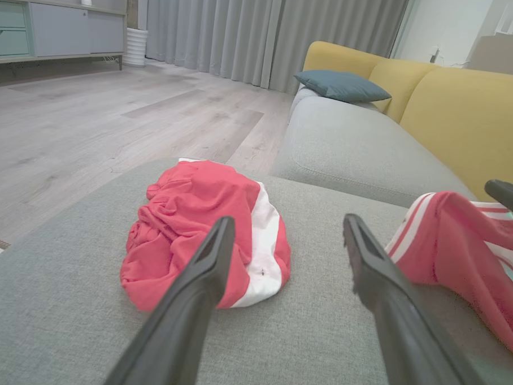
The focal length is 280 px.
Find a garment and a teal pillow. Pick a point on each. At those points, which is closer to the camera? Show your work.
Garment: at (461, 246), depth ≈ 21.7 cm
Teal pillow: at (340, 86), depth ≈ 164.5 cm
Compare the depths: 21.7 < 164.5
Closer: garment
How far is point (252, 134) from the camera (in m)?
1.855
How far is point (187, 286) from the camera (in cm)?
7.2
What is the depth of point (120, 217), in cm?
31.7
